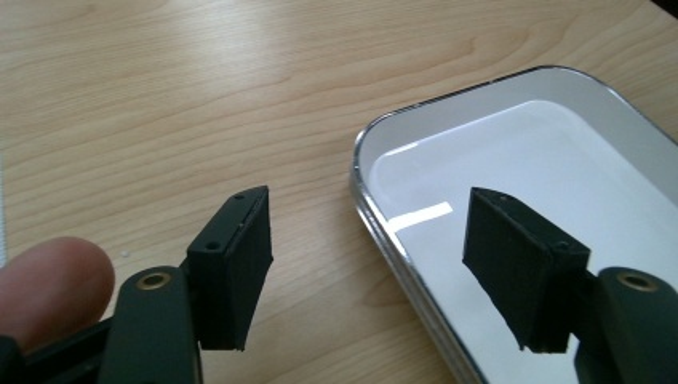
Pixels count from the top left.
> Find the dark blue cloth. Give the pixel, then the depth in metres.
Not in this picture.
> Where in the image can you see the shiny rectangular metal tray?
(560, 151)
